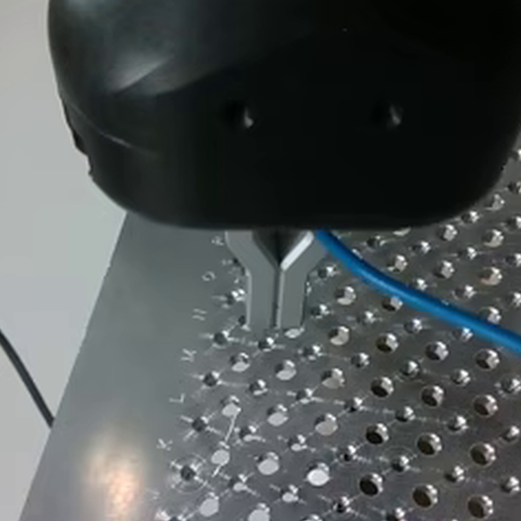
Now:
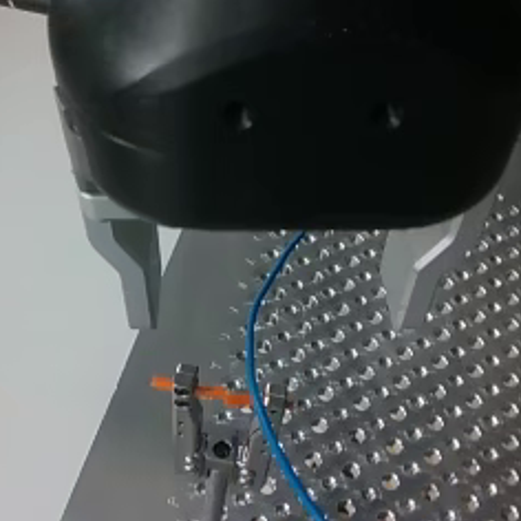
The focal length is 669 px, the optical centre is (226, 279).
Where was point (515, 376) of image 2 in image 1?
out of view
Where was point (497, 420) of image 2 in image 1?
out of view
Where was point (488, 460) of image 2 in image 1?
out of view
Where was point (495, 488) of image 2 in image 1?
out of view
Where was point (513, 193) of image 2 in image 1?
out of view
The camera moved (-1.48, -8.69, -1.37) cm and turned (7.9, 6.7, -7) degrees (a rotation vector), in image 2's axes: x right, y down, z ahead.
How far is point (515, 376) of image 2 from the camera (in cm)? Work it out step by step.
Match in image 1: out of view, so can't triangulate
Depth: about 38.6 cm
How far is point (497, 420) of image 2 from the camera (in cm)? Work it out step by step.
Match in image 1: out of view, so can't triangulate
Depth: about 36.9 cm
